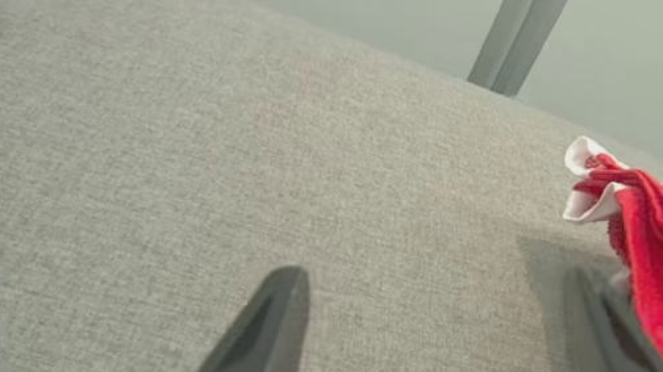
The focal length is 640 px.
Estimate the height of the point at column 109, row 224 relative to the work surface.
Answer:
Its height is 0.0 cm.
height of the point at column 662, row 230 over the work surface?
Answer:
Its height is 6.4 cm.
